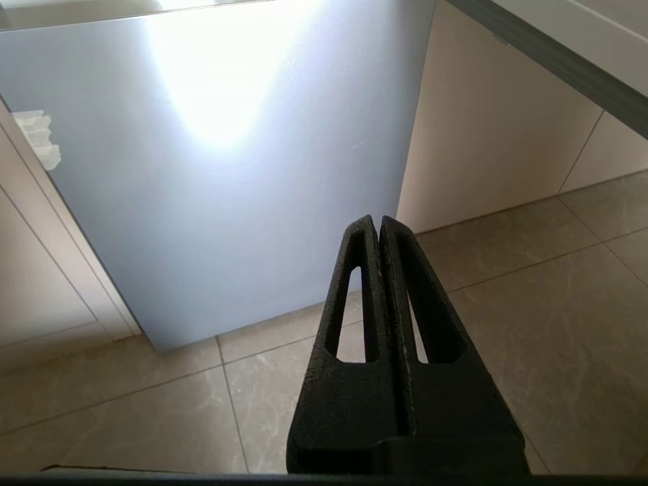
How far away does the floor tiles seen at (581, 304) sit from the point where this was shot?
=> 1197 mm.
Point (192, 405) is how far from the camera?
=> 997 mm.
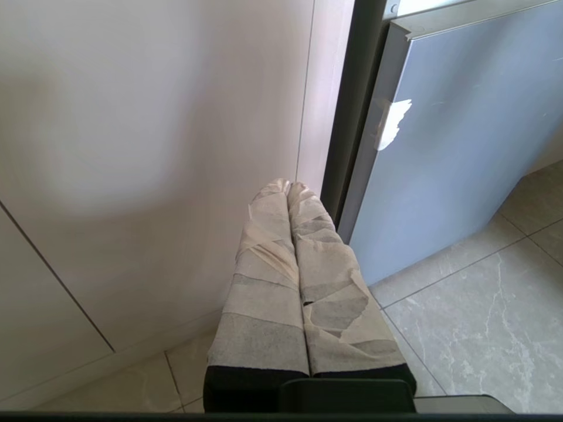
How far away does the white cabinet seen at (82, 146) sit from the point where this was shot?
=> 419 mm.
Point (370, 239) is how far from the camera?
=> 876 mm.
